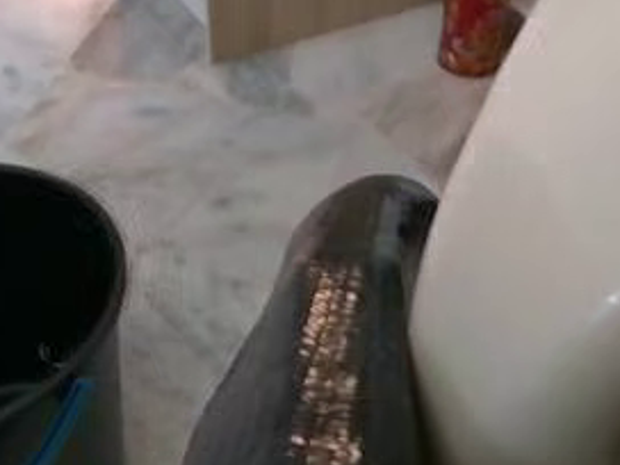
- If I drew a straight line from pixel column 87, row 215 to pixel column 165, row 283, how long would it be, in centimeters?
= 27.9
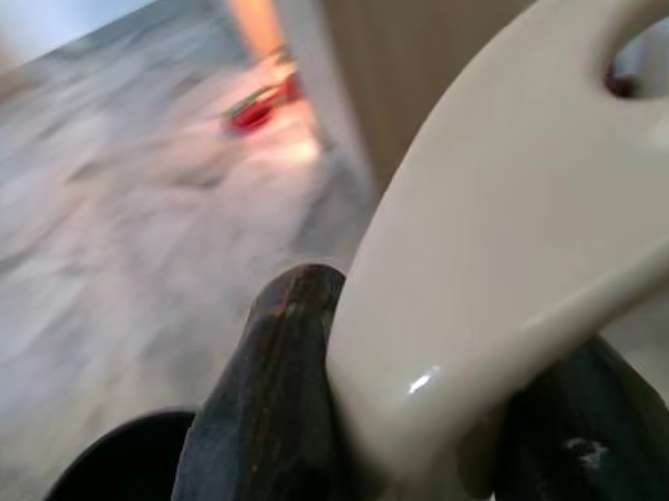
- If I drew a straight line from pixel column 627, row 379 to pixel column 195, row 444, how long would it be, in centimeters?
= 4.8
